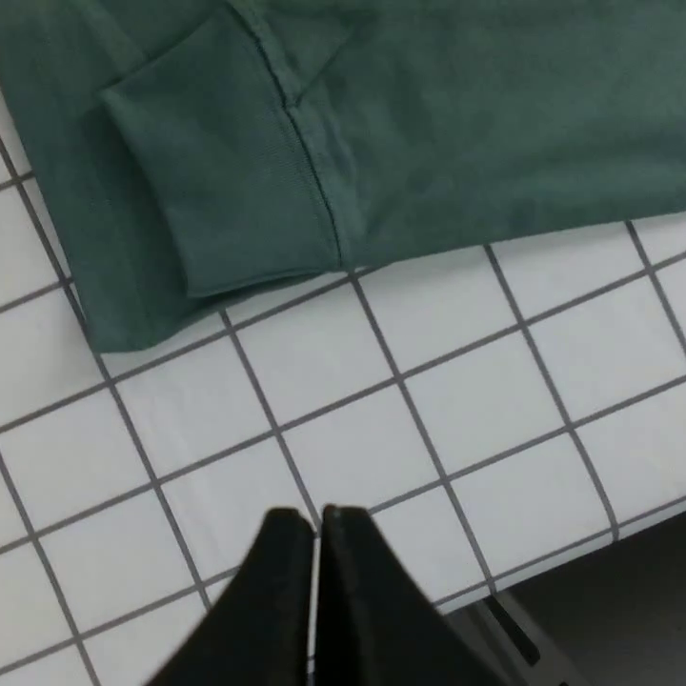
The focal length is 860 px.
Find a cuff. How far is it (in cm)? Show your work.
Location: (228, 191)
Edges: (173, 46), (276, 278)
Size in the image = √((276 - 173)² + (278 - 46)²) = 254 px
Actual size ≈ 8.9 cm
Distance = focal length · actual size / size in the image = 860 · 8.9 / 254 = 30.1 cm
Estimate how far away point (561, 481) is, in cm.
31.7
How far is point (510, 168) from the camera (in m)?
0.31
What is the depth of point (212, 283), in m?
0.31
